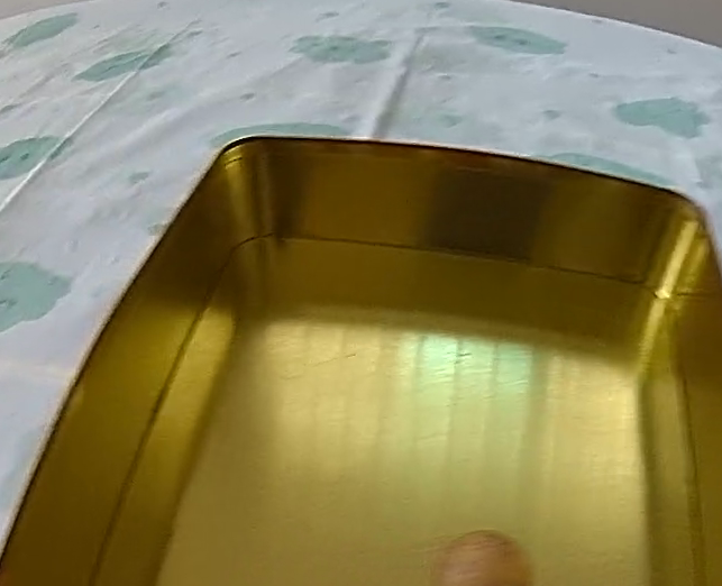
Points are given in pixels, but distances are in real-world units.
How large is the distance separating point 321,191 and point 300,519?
127 mm

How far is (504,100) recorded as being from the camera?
1.277 feet

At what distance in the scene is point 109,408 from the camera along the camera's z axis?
0.607ft

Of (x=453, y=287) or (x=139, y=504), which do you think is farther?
(x=453, y=287)

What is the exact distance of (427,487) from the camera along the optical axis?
0.648 feet

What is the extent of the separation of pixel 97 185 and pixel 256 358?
0.518 ft

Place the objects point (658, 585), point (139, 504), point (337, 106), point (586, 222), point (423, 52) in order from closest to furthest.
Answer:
point (658, 585), point (139, 504), point (586, 222), point (337, 106), point (423, 52)

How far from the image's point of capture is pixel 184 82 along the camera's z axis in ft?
1.363

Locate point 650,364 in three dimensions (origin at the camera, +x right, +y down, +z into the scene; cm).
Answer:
(10.4, 2.3, 23.4)

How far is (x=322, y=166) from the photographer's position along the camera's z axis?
257 millimetres

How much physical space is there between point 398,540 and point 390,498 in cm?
1.4

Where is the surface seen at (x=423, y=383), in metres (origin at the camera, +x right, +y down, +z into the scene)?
(0.021, 0.030, 0.228)

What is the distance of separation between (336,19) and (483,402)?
0.363 metres

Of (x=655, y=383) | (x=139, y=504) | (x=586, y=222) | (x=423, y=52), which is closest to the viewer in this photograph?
(x=139, y=504)

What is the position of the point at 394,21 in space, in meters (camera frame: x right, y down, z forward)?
(0.018, -0.201, 0.480)

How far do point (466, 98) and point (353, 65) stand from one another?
0.078m

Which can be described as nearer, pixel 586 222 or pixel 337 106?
pixel 586 222

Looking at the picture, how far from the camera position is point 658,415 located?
0.217 m

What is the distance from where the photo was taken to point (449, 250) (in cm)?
27.2

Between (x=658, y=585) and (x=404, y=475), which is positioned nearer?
(x=658, y=585)

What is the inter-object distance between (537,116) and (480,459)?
0.779ft

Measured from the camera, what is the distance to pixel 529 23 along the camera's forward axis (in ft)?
1.618

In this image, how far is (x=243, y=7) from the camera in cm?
51.8
